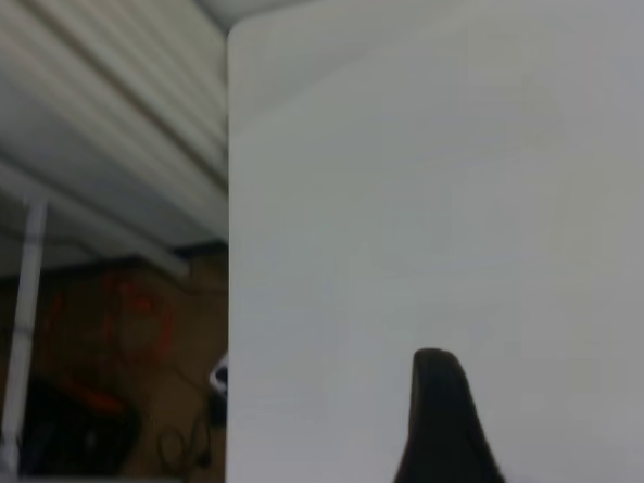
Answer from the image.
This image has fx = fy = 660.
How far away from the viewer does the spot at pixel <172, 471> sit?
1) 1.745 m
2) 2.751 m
1

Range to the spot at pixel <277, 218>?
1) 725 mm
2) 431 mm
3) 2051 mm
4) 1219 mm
1

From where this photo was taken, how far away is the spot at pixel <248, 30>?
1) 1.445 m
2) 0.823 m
2

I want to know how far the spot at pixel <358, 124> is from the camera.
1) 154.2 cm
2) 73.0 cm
2

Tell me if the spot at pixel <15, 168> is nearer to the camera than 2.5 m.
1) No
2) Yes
2

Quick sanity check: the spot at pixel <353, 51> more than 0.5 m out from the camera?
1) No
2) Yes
2

